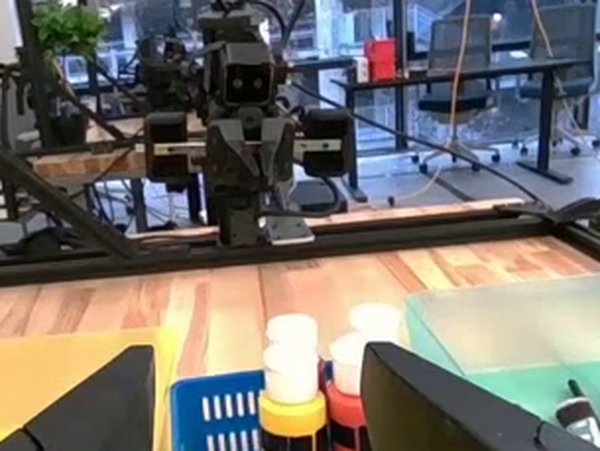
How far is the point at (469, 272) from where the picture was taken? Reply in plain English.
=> In this image, the depth of the point at (469, 272) is roughly 699 mm.
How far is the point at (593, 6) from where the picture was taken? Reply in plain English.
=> In this image, the depth of the point at (593, 6) is roughly 4443 mm.
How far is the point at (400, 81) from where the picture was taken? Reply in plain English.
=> In this image, the depth of the point at (400, 81) is roughly 4153 mm.
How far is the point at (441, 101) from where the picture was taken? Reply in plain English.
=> In this image, the depth of the point at (441, 101) is roughly 4483 mm.
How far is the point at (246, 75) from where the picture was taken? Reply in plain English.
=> In this image, the depth of the point at (246, 75) is roughly 577 mm.
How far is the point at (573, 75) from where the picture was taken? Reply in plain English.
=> In this image, the depth of the point at (573, 75) is roughly 4617 mm.
